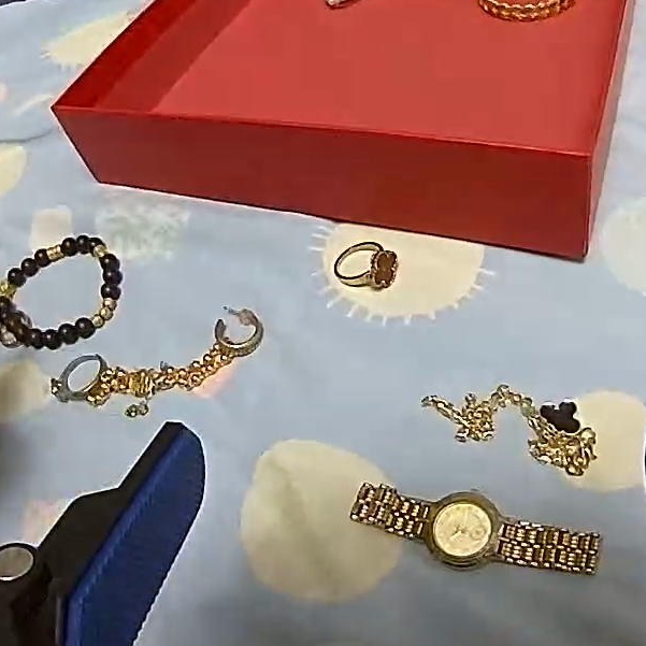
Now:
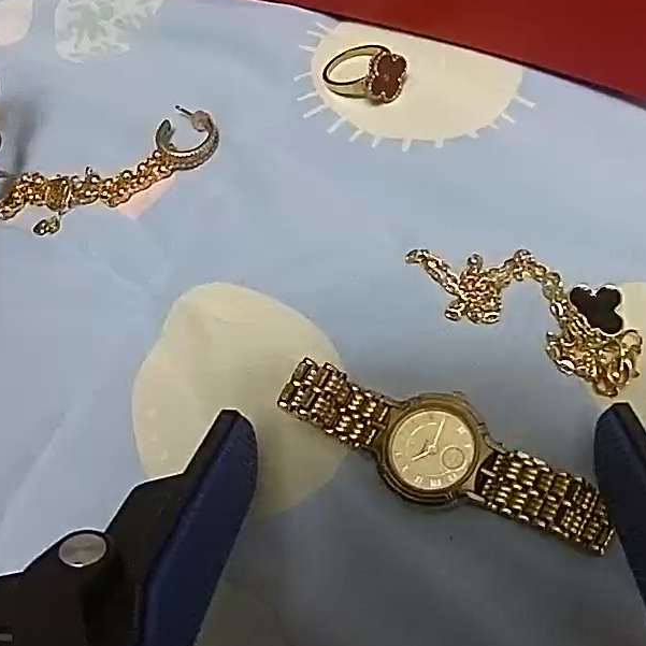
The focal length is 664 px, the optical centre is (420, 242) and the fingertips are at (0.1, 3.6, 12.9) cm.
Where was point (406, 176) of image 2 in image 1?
[411, 343]
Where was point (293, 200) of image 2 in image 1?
[332, 372]
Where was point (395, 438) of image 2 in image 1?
[436, 526]
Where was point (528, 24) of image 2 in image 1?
[481, 214]
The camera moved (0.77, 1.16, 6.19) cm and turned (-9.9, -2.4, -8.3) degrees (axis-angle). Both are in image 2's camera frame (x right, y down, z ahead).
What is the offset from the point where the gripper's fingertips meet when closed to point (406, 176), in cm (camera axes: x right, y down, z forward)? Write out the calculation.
Match in image 1: (411, 343)
Lens distortion: small
With the camera's turn undone = (411, 343) rotated by (9.9, 2.4, 8.3) degrees = (433, 228)
Parallax in y = 228 - 176 = 52 px
Pixels from centre = 228 - 242 = -14 px
Depth = (focal length × move down - pixels from centre × move ahead) / parallax = (664 × 1.16 - (-14) × 6.19) / 52 = (770.24 - (-86.66)) / 52 = 856.9 / 52 = 16.5 cm
Right of the camera = (x - centre x) × depth / focal length = (406 - 420) × 16.5 / 664 = -0.3 cm
Down from the camera = (y - centre y) × depth / focal length = (176 - 242) × 16.5 / 664 = -1.6 cm
Offset = (right, down, depth) - fingertips = (-0.3, -1.6, 16.5) - (0.1, 3.6, 12.9) = (-0.4, -5.2, 3.6) cm
Between the fingers? no
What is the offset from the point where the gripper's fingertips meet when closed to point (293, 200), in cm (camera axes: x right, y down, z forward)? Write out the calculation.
Match in image 1: (332, 372)
Lens distortion: small
With the camera's turn undone = (332, 372) rotated by (9.9, 2.4, 8.3) degrees = (352, 244)
Parallax in x = 352 - 293 = 59 px
Pixels from centre = 352 - 420 = -68 px
Depth = (focal length × move right - pixels from centre × move ahead) / parallax = (664 × 0.77 - (-68) × 6.19) / 59 = (511.28 - (-420.92)) / 59 = 932.2 / 59 = 15.8 cm
Right of the camera = (x - centre x) × depth / focal length = (293 - 420) × 15.8 / 664 = -3.0 cm
Down from the camera = (y - centre y) × depth / focal length = (200 - 242) × 15.8 / 664 = -1.0 cm
Offset = (right, down, depth) - fingertips = (-3.0, -1.0, 15.8) - (0.1, 3.6, 12.9) = (-3.1, -4.6, 2.9) cm
Between the fingers? no
